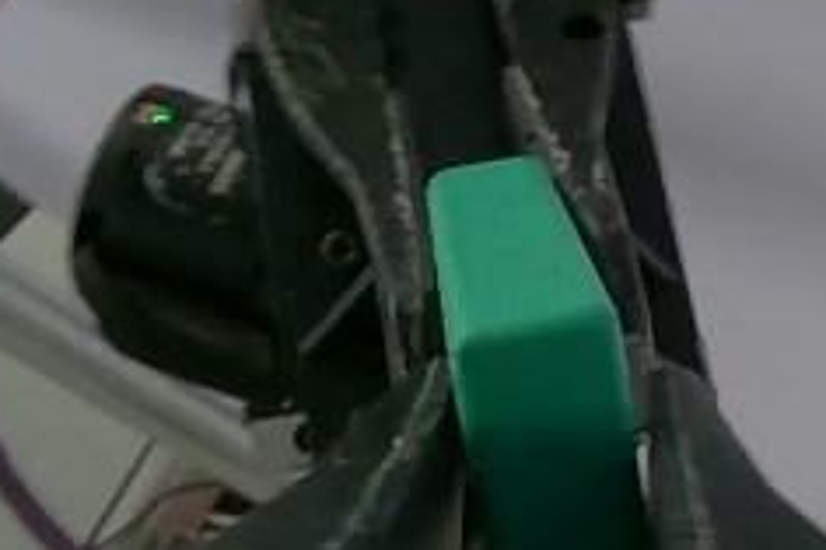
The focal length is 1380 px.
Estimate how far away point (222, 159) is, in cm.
31.6
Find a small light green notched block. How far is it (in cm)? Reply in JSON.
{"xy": [533, 341], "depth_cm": 13.2}
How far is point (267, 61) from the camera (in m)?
0.24
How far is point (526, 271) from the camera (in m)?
0.14
